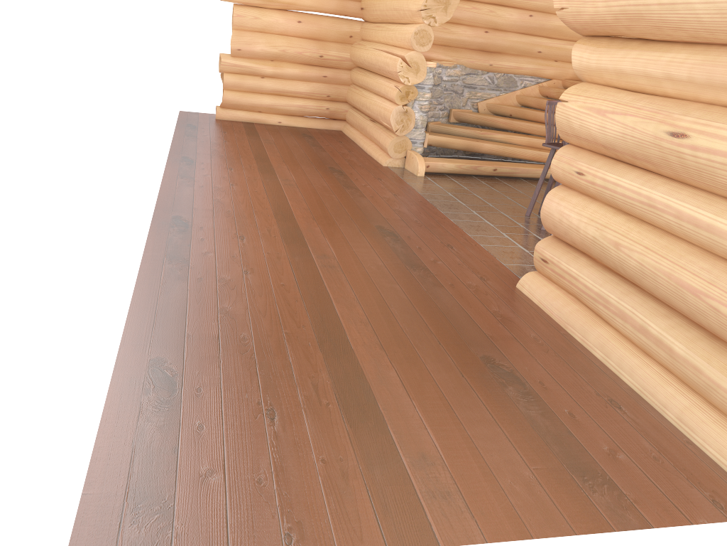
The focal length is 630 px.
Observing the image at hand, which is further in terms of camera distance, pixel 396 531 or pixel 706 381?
pixel 706 381

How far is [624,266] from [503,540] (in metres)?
2.13

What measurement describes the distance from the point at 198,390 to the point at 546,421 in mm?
1803

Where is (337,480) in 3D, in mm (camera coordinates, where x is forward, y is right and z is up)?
(2669, -110, -877)

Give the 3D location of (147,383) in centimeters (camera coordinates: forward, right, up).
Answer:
(318, -109, -56)

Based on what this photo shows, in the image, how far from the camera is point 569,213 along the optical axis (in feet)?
15.0

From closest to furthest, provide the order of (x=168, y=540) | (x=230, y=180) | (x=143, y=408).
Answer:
(x=168, y=540)
(x=143, y=408)
(x=230, y=180)

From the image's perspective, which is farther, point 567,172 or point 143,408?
point 567,172

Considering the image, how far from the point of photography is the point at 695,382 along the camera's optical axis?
339cm

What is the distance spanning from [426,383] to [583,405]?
881 millimetres

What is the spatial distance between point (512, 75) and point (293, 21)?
3.91 m

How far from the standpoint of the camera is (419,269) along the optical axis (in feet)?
17.2

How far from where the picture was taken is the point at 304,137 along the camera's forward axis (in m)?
10.7

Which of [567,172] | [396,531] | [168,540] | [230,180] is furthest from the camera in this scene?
[230,180]

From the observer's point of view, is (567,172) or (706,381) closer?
(706,381)

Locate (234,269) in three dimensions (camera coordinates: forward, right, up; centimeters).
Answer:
(474, -97, 2)

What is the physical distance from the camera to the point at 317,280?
475 cm

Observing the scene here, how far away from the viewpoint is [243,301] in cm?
424

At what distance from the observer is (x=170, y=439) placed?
110 inches

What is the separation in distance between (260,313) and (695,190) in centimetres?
270

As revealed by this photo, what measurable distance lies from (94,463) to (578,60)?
4149 mm

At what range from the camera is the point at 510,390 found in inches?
140

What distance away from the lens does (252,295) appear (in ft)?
14.3
